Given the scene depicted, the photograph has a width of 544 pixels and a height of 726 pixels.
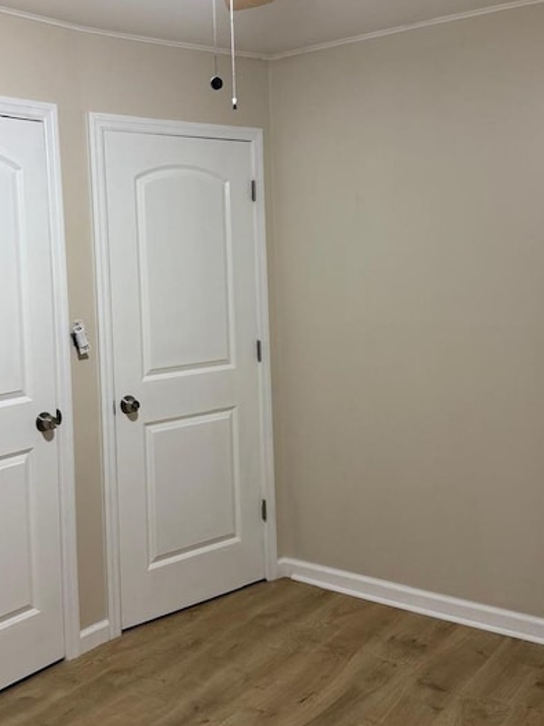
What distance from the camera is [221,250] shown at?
3.84 m

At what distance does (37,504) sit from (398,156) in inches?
79.6

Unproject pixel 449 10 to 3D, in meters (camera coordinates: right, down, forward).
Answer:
(0.69, -1.37, 3.27)

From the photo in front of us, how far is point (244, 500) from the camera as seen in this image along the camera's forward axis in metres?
4.04

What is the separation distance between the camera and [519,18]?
3.22 m

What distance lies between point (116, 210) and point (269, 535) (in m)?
1.70

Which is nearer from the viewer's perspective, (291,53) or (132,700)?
(132,700)

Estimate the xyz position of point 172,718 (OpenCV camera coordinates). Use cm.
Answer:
(-34, 120, 303)

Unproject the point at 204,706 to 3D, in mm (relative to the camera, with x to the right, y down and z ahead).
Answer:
(-236, 1186, 3103)

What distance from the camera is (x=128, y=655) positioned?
11.4ft

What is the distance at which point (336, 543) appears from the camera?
13.3ft

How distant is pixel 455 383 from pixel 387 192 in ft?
2.82

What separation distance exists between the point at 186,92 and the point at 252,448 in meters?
1.64

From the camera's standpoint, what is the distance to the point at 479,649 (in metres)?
3.44

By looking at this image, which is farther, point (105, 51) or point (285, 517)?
point (285, 517)

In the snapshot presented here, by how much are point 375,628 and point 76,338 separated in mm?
1705

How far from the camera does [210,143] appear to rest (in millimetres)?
3751

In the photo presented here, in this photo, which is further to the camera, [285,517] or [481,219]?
[285,517]

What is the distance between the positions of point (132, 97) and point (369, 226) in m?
1.15

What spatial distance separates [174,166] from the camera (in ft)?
11.9

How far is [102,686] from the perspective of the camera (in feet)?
10.6
